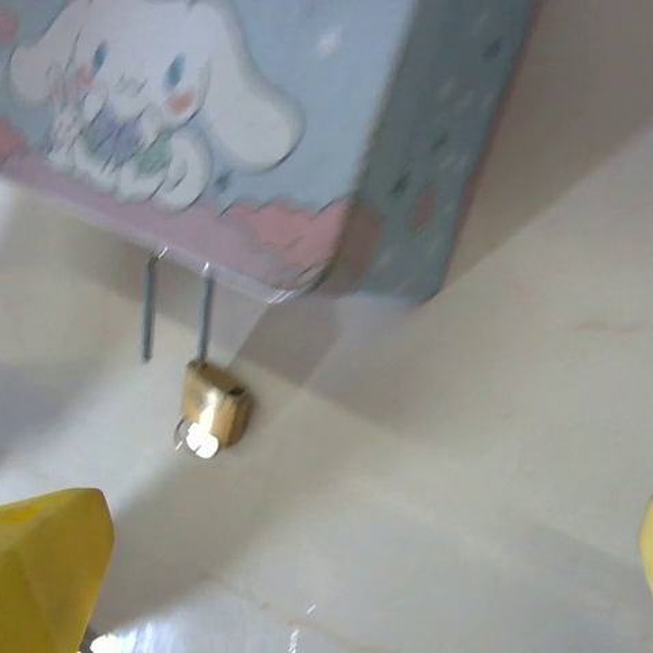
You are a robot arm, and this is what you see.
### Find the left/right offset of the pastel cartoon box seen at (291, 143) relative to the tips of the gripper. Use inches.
Left: 0.8 inches.

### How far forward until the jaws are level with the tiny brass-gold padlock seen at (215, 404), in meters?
~0.106 meters.

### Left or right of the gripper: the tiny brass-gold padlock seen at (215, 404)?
Left.

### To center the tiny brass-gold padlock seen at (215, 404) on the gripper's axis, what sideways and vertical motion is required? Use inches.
Left: 2.5 inches and down: 2.0 inches.

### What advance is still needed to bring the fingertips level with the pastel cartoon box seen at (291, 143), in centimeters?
~6.1 centimeters.

